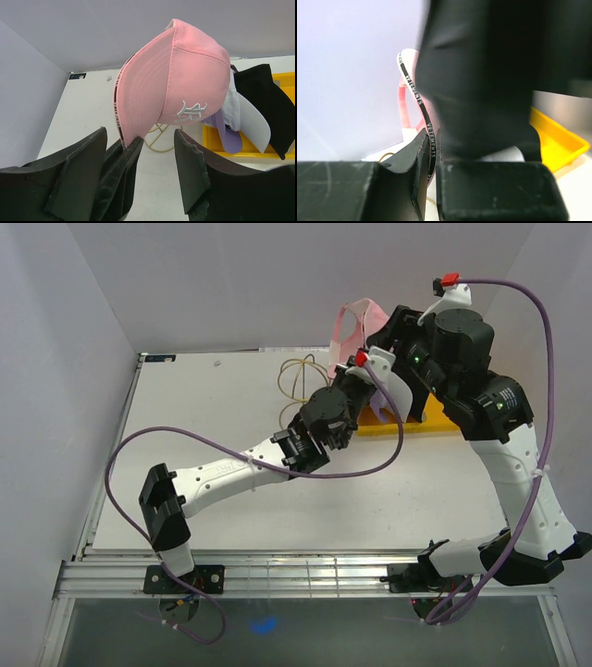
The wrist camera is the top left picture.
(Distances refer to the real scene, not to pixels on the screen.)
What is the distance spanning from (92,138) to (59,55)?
0.889m

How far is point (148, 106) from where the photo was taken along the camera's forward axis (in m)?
0.200

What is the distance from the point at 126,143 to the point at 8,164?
2.667 feet

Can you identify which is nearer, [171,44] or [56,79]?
[171,44]

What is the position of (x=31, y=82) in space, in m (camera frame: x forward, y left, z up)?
(0.820, 0.533, 0.141)

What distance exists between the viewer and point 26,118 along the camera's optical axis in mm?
805

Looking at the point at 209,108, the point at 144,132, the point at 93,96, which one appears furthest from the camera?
the point at 93,96

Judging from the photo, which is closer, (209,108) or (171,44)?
(171,44)

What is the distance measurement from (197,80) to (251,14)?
0.447 meters

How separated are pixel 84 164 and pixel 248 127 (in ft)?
1.401

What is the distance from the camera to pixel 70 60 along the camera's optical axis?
0.889m

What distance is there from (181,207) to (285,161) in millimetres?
308

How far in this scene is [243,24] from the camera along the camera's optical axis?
1.816 ft

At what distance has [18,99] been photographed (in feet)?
2.527

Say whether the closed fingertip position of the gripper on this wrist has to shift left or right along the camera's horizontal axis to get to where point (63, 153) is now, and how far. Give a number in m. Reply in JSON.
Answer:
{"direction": "left", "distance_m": 0.036}

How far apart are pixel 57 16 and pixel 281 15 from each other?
2.382ft

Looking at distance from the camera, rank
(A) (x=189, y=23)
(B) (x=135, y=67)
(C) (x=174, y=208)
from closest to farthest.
(B) (x=135, y=67) → (C) (x=174, y=208) → (A) (x=189, y=23)

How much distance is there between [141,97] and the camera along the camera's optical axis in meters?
0.189

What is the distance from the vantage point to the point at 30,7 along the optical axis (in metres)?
0.636

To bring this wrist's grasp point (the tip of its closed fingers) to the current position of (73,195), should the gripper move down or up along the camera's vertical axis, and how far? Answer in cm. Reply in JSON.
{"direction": "down", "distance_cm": 2.1}

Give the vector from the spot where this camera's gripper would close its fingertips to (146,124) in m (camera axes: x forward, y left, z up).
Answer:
(0.054, -0.005, 0.004)

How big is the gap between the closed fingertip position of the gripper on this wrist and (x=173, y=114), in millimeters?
100

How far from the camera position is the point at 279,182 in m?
0.035

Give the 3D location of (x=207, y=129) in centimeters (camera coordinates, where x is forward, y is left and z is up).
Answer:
(54.1, -18.0, -4.8)

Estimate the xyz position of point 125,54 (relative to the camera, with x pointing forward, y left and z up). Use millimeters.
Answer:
(784, 98, 258)

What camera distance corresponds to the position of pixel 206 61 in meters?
0.235

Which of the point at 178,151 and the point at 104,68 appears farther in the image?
the point at 104,68
